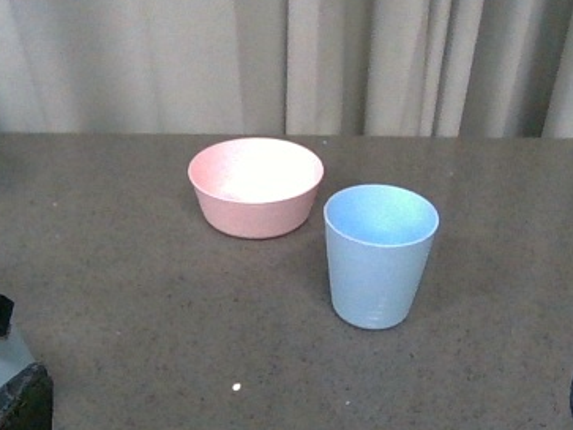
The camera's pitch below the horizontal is 31°.
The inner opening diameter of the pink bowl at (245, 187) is 11 cm.
